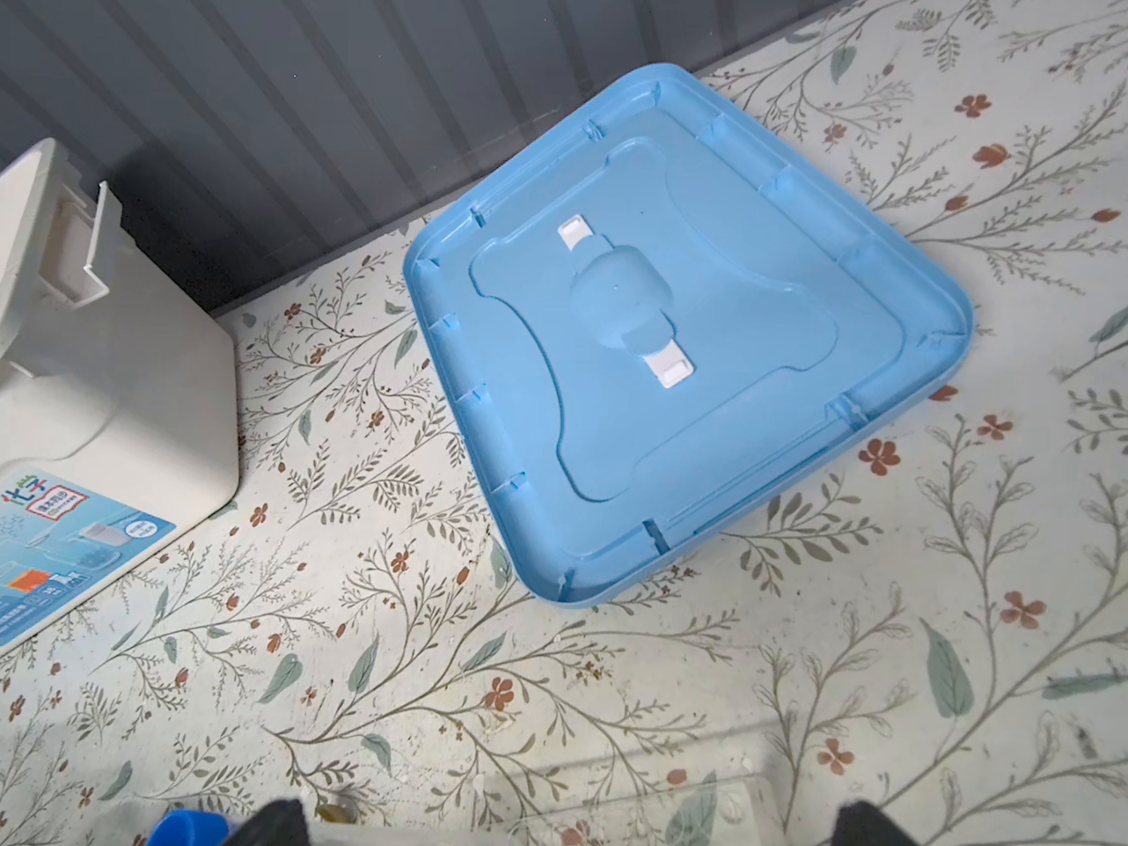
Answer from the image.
If the blue cap @ (186, 834) and the lid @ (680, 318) were accidentally swapped, on which side of the lid would the blue cap @ (186, 834) then be, left or right?
[1] right
[2] left
-> 1
Which direction, right or left, would the lid need to go to end up on the other side of the blue cap @ (186, 834) as seen by the camera?
[1] left
[2] right
-> 1
Relative to the lid, does the blue cap @ (186, 834) belong to the background or the foreground of the shot?
[1] the foreground
[2] the background
-> 1
If a function returns true when its first argument is nearer the camera, does `check(the lid, the blue cap @ (186, 834))` return true?
[1] yes
[2] no
-> 2
